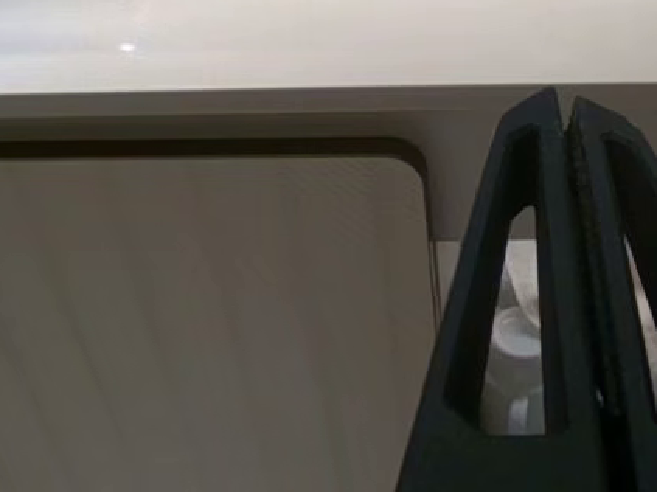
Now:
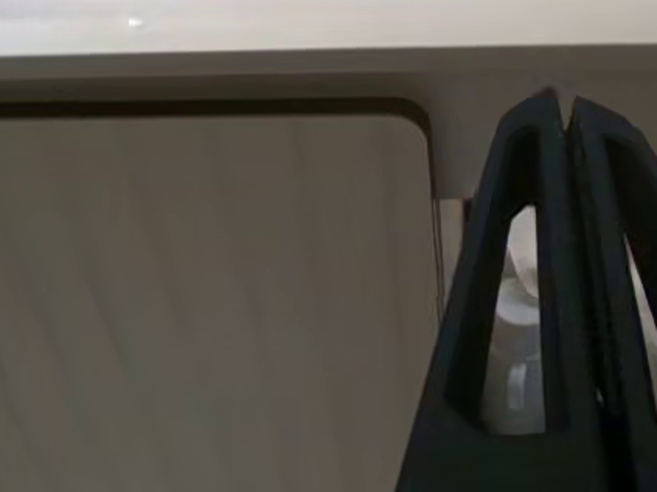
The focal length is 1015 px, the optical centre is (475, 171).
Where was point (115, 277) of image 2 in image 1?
[95, 319]
